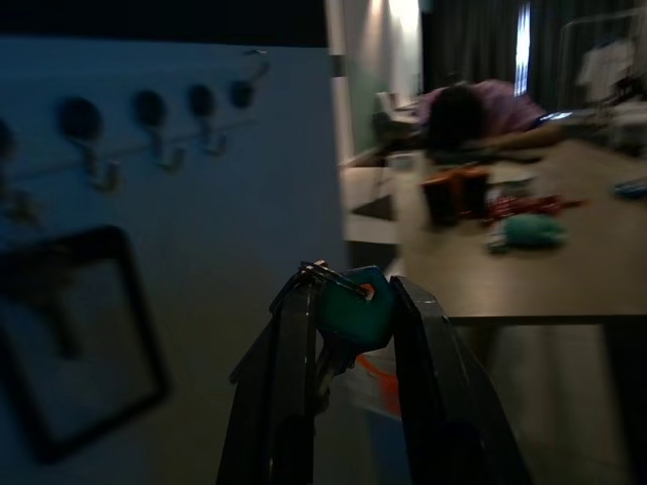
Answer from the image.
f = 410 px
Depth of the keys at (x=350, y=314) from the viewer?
Maybe 10.0cm.

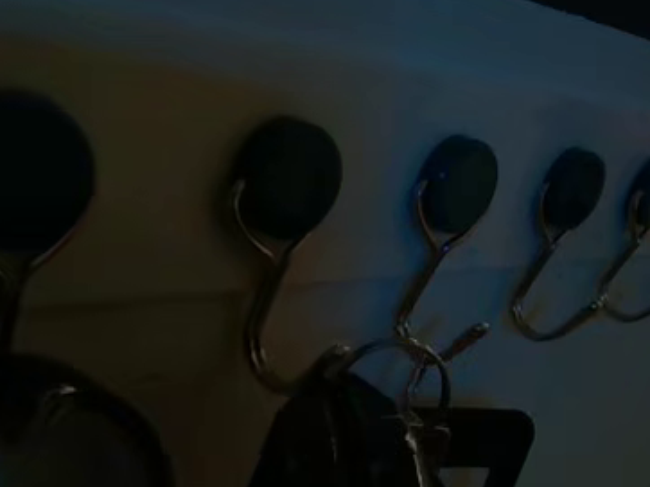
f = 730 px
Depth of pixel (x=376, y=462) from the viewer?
Maybe 8.4cm.

